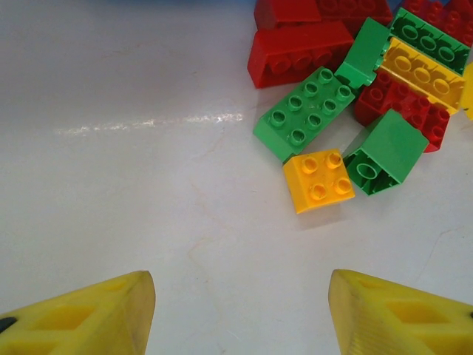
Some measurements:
Prompt: If rows were numbered upward starting from the bottom edge, which of the longer green brick located at <423, 36> or the green lego located at <288, 127> would be in a lower-numbered row?
Response: The green lego.

Prompt: Is the horizontal gap from the longer green brick located at <423, 36> to the right edge bigger than half the image width?
Response: No.

Prompt: If this photo were flipped vertically, which side of the small green studded plastic brick located at <363, 59> would the green lego located at <288, 127> appear on, right or left?
Response: Left.

Prompt: If I stand where the camera is, which way do I move my hand to go from the green lego located at <288, 127> to the small green studded plastic brick located at <363, 59>, right or left?
Response: Right.

